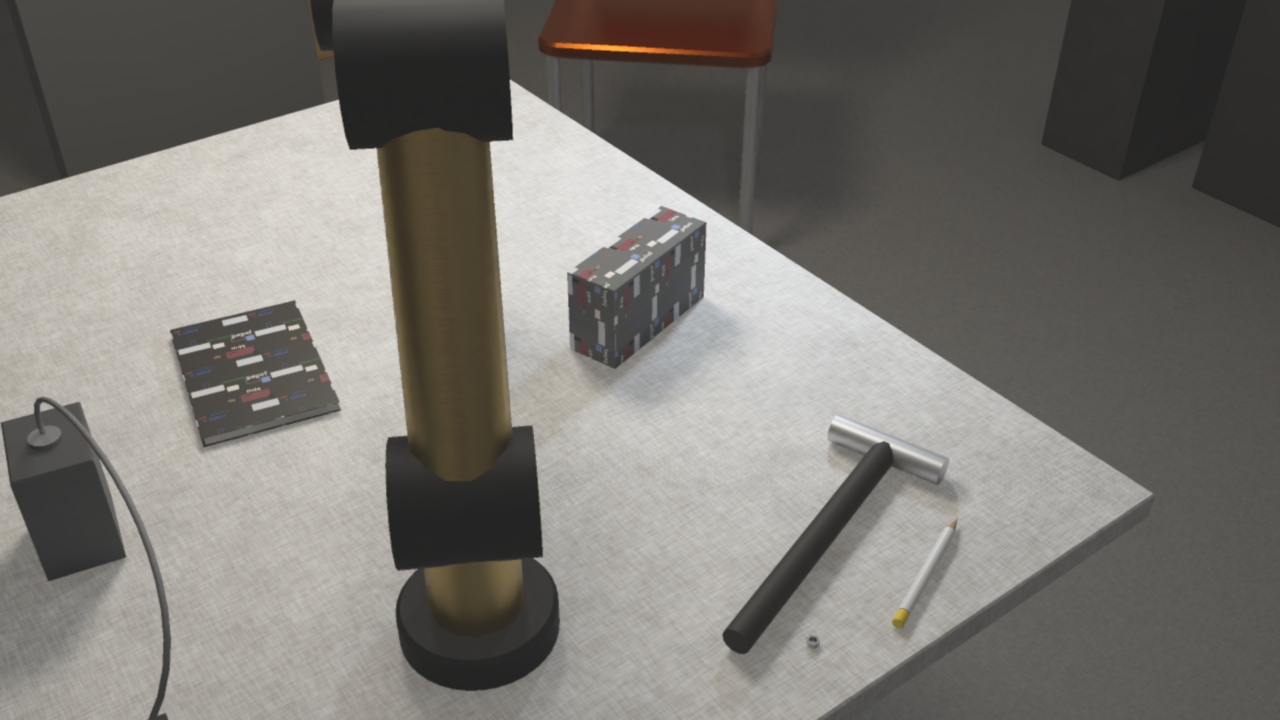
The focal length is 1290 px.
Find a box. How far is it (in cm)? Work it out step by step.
Pixel: (636, 286)
Edge pixels: (569, 338), (706, 227)
Span in the image = √((706 − 569)² + (338 − 227)²) = 176 px
Physical span ≈ 18.7 cm
Distance = focal length × physical span ÷ span in the image = 1290 × 18.7 ÷ 176 = 137.1 cm
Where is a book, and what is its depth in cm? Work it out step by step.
Pixel: (252, 373)
Edge pixels: (186, 388), (318, 353)
Span in the image = √((318 − 186)² + (388 − 353)²) = 137 px
Physical span ≈ 13.1 cm
Distance = focal length × physical span ÷ span in the image = 1290 × 13.1 ÷ 137 = 123.4 cm
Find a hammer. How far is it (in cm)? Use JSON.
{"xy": [831, 520], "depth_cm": 109.5}
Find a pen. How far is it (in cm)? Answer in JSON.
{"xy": [924, 576], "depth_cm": 106.3}
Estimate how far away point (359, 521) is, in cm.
112.8
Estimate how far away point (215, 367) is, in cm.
128.8
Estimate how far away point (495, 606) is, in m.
0.967
